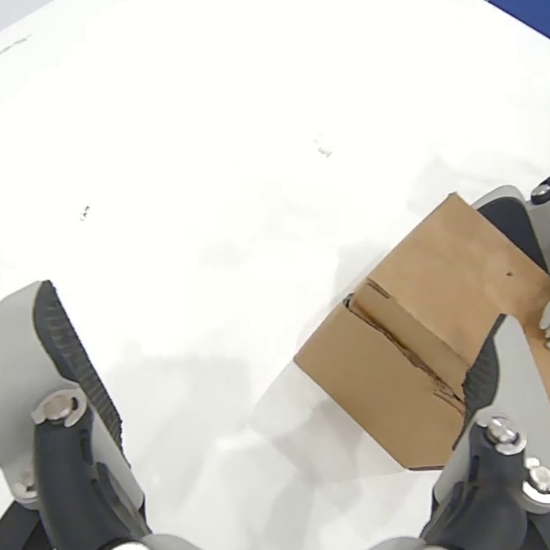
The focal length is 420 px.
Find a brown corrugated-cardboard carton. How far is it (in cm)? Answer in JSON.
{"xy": [394, 354], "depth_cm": 16.3}
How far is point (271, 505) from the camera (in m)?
0.19
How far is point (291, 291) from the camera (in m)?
0.24
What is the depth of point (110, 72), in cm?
27.8
